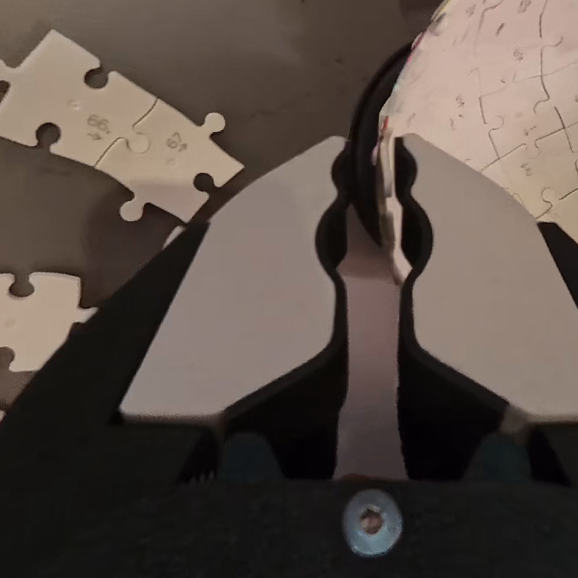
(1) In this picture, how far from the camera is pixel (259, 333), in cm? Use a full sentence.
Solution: The camera sees pixel (259, 333) at a depth of 7.8 centimetres.
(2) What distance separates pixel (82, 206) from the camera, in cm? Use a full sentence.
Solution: The distance between the lens and pixel (82, 206) is 14.5 centimetres.
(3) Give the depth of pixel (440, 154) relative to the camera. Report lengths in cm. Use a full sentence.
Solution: Looking through the camera, pixel (440, 154) is about 10.6 centimetres away.
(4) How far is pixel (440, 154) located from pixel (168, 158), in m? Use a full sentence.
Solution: As the crow flies, pixel (440, 154) to pixel (168, 158) is 0.079 metres.
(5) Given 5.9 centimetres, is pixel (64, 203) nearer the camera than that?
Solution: no
